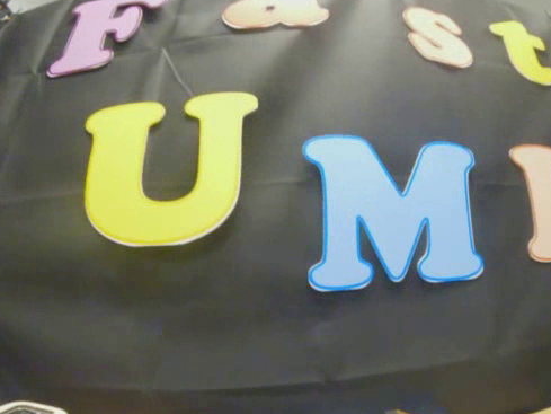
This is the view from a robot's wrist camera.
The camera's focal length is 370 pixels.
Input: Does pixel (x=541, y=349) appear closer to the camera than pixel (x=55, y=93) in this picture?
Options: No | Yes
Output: Yes
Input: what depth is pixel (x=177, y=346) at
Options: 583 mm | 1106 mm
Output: 583 mm
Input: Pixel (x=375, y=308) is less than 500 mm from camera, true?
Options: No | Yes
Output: No
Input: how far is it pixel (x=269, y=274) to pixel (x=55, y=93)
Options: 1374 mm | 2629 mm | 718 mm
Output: 718 mm
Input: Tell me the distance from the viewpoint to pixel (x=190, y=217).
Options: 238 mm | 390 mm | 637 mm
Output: 637 mm
